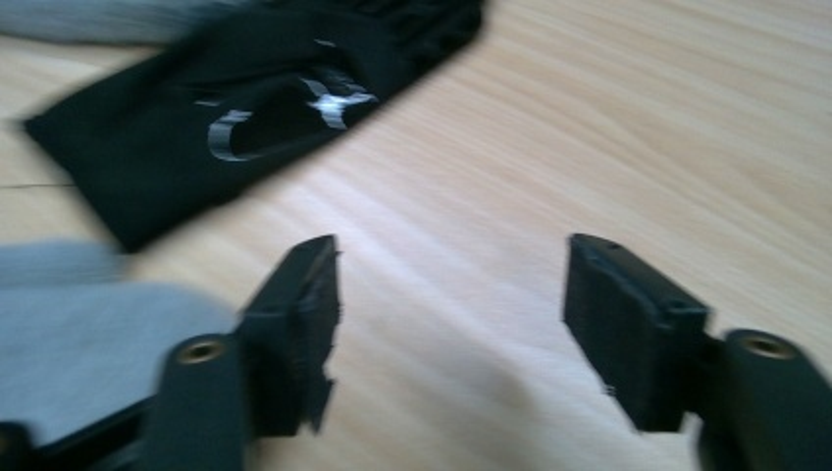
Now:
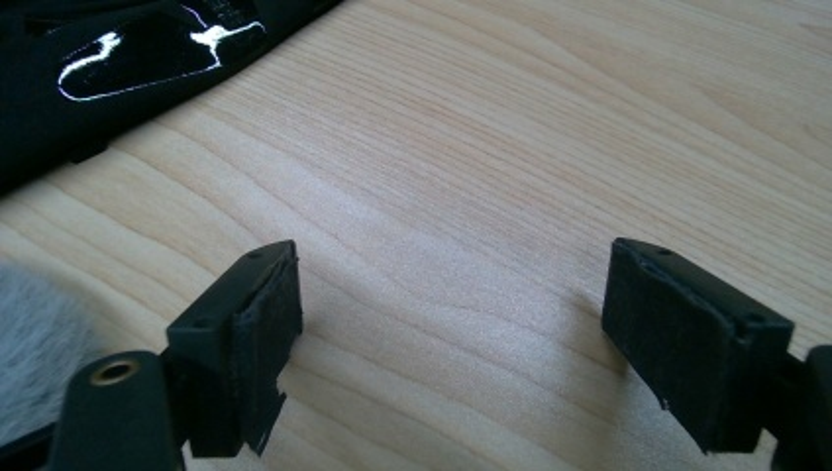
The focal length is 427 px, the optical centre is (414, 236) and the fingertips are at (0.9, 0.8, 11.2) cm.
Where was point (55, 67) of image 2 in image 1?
[206, 131]
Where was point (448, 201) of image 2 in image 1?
[524, 257]
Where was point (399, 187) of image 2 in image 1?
[484, 243]
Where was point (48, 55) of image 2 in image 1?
[200, 121]
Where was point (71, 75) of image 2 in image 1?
[219, 137]
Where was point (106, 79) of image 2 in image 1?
[244, 141]
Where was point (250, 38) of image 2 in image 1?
[359, 107]
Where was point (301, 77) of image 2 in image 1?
[402, 142]
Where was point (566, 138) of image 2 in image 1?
[624, 208]
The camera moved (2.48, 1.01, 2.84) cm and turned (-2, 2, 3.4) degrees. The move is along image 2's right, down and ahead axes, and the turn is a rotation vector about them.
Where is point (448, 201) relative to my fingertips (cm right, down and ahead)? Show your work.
In image 1: (524, 257)
Lens distortion: small
With the camera's turn undone = (524, 257) rotated by (2, -2, -3.4) degrees = (509, 236)
Shift in x = 509 - 448 = 61 px
Pixels from centre = 509 - 414 = 95 px
Depth = (focal length * move right - pixels from centre * move ahead) / shift = (427 * 2.48 - 95 * 2.84) / 61 = (1058.96 - 269.8) / 61 = 789.16 / 61 = 12.9 cm
Right of the camera = (x - centre x) * depth / focal length = (448 - 414) * 12.9 / 427 = 1.0 cm
Down from the camera = (y - centre y) * depth / focal length = (201 - 236) * 12.9 / 427 = -1.1 cm
Offset = (right, down, depth) - fingertips = (1.0, -1.1, 12.9) - (0.9, 0.8, 11.2) = (0.1, -1.9, 1.7) cm
Between the fingers? no
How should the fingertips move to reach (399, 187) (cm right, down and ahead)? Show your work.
In image 1: (484, 243)
Lens distortion: small
With the camera's turn undone = (484, 243) rotated by (2, -2, -3.4) degrees = (469, 224)
Shift in x = 469 - 399 = 70 px
Pixels from centre = 469 - 414 = 55 px
Depth = (focal length * move right - pixels from centre * move ahead) / shift = (427 * 2.48 - 55 * 2.84) / 70 = (1058.96 - 156.2) / 70 = 902.76 / 70 = 12.9 cm
Right of the camera = (x - centre x) * depth / focal length = (399 - 414) * 12.9 / 427 = -0.5 cm
Down from the camera = (y - centre y) * depth / focal length = (187 - 236) * 12.9 / 427 = -1.5 cm
Offset = (right, down, depth) - fingertips = (-0.5, -1.5, 12.9) - (0.9, 0.8, 11.2) = (-1.4, -2.3, 1.7) cm
Between the fingers? no
